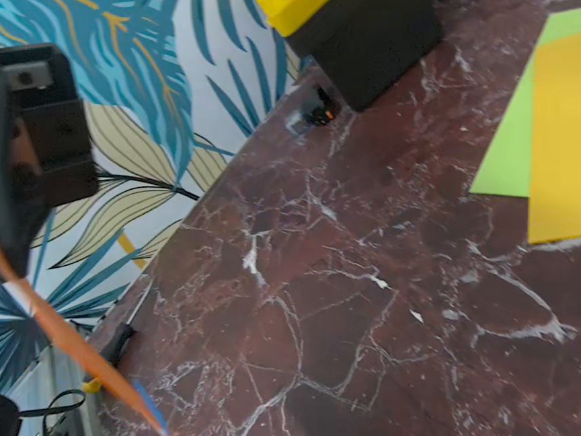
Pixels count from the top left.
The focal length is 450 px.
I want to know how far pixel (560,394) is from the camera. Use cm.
~24.8 cm
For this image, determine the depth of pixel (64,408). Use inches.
~23.6 in
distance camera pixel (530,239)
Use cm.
~31.7 cm
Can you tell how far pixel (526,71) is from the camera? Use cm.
~41.9 cm
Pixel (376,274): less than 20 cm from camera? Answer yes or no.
no
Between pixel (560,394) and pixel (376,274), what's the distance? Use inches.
~7.0 in
